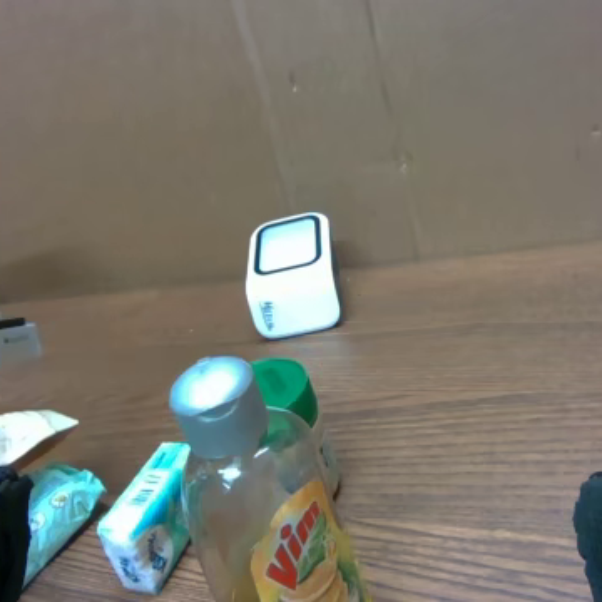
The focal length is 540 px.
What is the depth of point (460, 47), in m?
0.52
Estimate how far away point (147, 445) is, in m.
0.45
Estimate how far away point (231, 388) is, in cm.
18.4
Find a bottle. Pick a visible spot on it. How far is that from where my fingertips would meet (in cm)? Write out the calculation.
Where the fingertips would meet: pixel (317, 497), depth ≈ 9.5 cm
Bottle: pixel (273, 544), depth ≈ 19.7 cm
Forward = object depth - fingertip depth = 19.7 - 9.5 = 10.2 cm
Right of the fingertips ≈ -1.6 cm
Down from the fingertips ≈ 5.5 cm
Distance = √(forward² + right² + down²) = √(10.2² + (-1.6)² + 5.5²) = 11.7 cm
